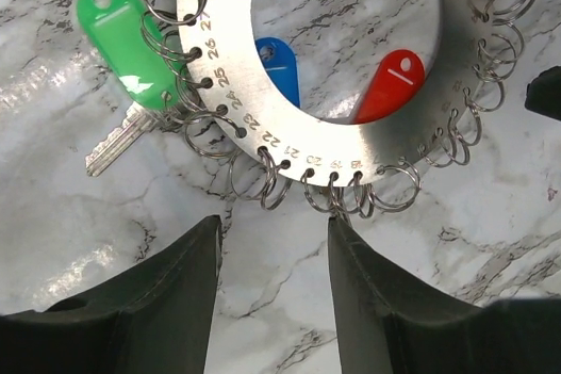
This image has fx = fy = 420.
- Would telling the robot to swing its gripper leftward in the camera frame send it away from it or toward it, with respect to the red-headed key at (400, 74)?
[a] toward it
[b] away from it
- b
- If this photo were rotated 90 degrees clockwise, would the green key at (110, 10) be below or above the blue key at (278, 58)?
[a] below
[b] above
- b
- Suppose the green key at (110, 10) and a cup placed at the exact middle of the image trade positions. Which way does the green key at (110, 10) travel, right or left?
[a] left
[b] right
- b
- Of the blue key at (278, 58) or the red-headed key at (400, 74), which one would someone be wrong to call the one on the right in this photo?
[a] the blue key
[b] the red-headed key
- a
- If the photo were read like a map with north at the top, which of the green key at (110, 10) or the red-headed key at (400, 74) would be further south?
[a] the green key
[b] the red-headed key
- b
